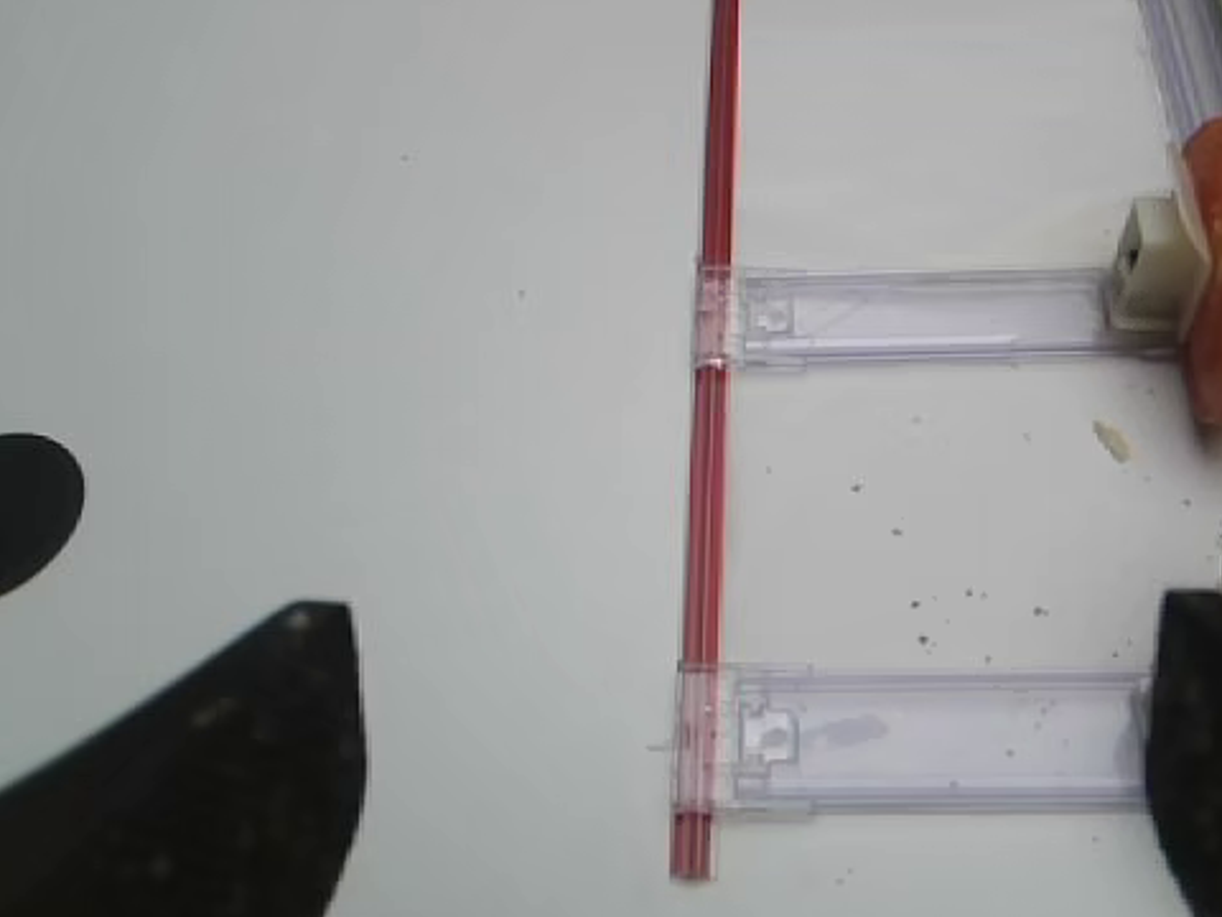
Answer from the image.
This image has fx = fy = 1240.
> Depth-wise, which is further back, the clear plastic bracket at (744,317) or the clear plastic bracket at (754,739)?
the clear plastic bracket at (744,317)
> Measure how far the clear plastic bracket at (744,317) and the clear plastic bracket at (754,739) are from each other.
14.1 cm
